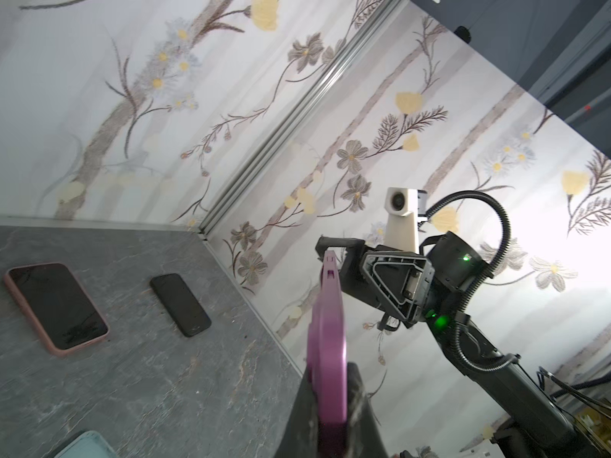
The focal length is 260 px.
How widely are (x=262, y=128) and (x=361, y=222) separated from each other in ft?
1.35

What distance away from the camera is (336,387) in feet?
0.23

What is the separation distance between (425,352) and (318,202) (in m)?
0.52

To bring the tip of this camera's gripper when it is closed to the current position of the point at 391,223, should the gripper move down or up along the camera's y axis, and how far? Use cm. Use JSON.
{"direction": "up", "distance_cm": 5.6}

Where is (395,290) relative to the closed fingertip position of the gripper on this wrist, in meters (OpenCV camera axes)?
(0.083, 0.008, 0.157)

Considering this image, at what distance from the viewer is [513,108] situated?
0.62 meters

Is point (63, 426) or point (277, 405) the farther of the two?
point (277, 405)

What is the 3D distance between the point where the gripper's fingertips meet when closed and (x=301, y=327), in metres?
0.77

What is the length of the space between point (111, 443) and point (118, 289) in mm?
248

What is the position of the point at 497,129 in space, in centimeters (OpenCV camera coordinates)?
(52.3, -25.3, 63.6)

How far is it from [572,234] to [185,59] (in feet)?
3.17

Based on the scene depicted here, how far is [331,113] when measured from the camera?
809 mm

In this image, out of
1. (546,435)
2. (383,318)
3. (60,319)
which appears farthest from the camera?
(60,319)

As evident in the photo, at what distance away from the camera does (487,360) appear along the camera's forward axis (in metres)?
0.32

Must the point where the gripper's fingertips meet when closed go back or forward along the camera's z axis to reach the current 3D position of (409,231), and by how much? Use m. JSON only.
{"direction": "forward", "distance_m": 0.203}

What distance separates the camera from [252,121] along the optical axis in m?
0.77

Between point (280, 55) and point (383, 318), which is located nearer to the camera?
point (383, 318)

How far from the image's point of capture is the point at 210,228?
0.94 m

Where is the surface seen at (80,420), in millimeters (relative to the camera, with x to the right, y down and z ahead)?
(-287, 231, 370)

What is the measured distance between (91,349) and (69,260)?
17.4cm

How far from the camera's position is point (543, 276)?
1.942 feet

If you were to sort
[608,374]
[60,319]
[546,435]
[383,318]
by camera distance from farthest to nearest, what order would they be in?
1. [608,374]
2. [60,319]
3. [546,435]
4. [383,318]

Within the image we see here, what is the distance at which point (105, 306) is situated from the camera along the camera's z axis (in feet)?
1.64

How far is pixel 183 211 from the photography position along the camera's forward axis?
841 mm

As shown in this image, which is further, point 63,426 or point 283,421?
point 283,421

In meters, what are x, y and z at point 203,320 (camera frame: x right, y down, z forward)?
(-0.225, 0.194, 0.613)

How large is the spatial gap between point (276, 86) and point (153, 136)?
1.106 feet
